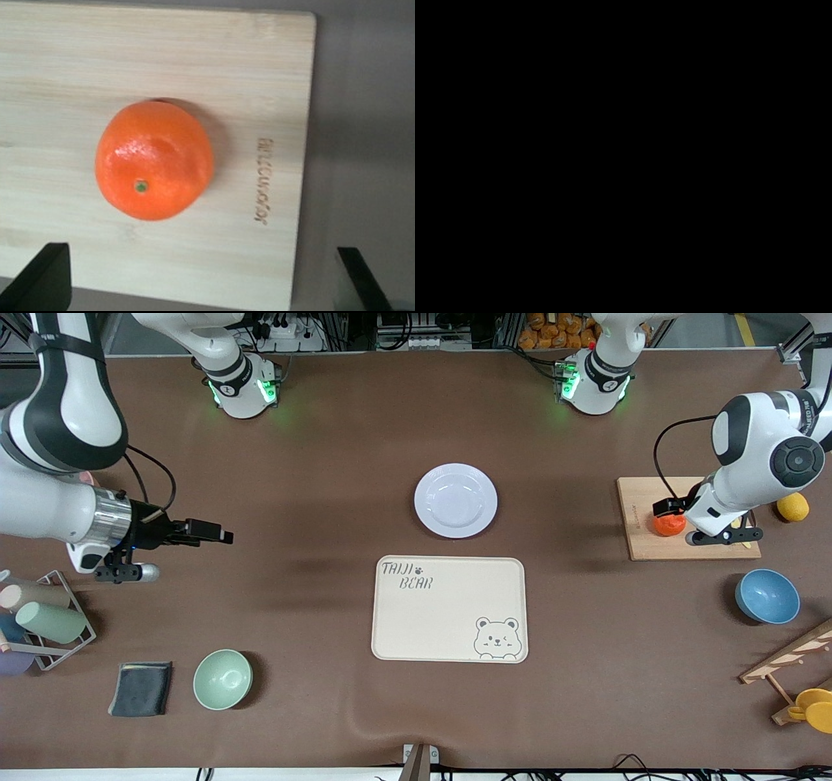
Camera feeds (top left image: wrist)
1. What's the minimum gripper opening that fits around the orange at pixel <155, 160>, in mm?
Looks like 75 millimeters.
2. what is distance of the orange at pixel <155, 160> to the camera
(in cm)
Close to 26.4 centimeters.
